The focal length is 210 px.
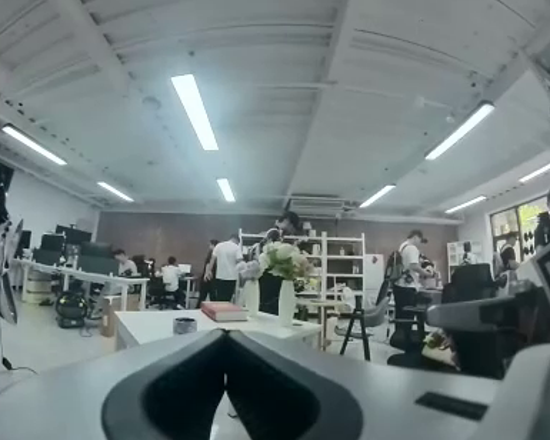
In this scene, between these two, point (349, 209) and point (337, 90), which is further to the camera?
point (349, 209)

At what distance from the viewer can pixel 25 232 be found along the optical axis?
2.307 meters

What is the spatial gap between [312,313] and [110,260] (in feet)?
13.375

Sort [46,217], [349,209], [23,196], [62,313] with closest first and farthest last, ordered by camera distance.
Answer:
[62,313] < [23,196] < [46,217] < [349,209]

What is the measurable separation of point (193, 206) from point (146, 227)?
126.8 cm

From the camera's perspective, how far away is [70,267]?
7.645 feet

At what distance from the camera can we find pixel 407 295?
2.523m

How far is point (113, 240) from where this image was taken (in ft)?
13.970

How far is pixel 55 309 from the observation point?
2.250 m

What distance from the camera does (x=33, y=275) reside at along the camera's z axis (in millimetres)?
2238

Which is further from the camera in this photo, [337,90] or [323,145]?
[323,145]

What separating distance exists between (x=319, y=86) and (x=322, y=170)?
2331 mm

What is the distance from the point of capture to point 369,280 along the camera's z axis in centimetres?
496.4

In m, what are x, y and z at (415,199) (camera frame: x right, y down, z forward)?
(3.547, -0.525, 5.247)

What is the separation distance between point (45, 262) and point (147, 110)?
3011 mm

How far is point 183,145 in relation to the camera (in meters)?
3.154

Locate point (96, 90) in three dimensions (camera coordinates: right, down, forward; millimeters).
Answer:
(-1977, -1574, 1747)

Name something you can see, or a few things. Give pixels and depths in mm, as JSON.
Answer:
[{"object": "white table", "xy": [143, 327], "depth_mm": 657}, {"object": "red book", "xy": [226, 312], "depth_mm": 943}]
